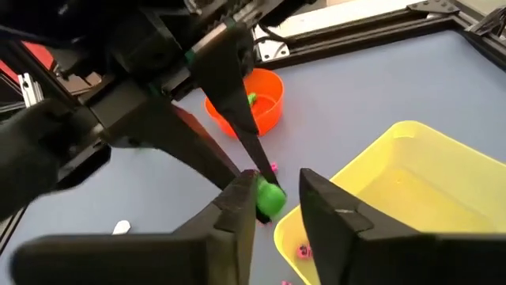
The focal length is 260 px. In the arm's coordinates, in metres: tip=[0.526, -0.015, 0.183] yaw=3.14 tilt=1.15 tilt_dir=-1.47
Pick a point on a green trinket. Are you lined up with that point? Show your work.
Green trinket: at (269, 200)
Where the gripper would land if lowered vertically: (280, 202)
Error right in the image ≈ -0.005 m
Error up in the image ≈ 0.001 m
Image right, in the arm's axes = (cos(yaw), sin(yaw)) = (cos(3.14), sin(3.14)) = (-1.000, 0.002)
Image up, in the arm's axes = (-sin(yaw), cos(yaw)) = (-0.002, -1.000)
Move = error right · image right + error up · image up = -0.005 · (-1.000, 0.002) + 0.001 · (-0.002, -1.000) = (0.005, -0.001) m
Target = tip + move = (0.526, -0.015) + (0.005, -0.001) = (0.531, -0.016) m
Length of the move = √(0.005² + (-0.001)²) = 0.005 m
Lined up (within 0.02 m)? 0.005 < 0.02, so yes
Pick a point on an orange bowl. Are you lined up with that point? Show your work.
Orange bowl: at (269, 119)
Where the gripper would land if lowered vertically: (280, 202)
Error right in the image ≈ -0.017 m
Error up in the image ≈ 0.209 m
Image right, in the arm's axes = (cos(yaw), sin(yaw)) = (cos(3.14), sin(3.14)) = (-1.000, 0.002)
Image up, in the arm's axes = (-sin(yaw), cos(yaw)) = (-0.002, -1.000)
Move = error right · image right + error up · image up = -0.017 · (-1.000, 0.002) + 0.209 · (-0.002, -1.000) = (0.017, -0.209) m
Target = tip + move = (0.526, -0.015) + (0.017, -0.209) = (0.543, -0.224) m
Length of the move = √(0.017² + (-0.209)²) = 0.210 m
Lined up (within 0.02 m)? 0.210 ≥ 0.02, so no
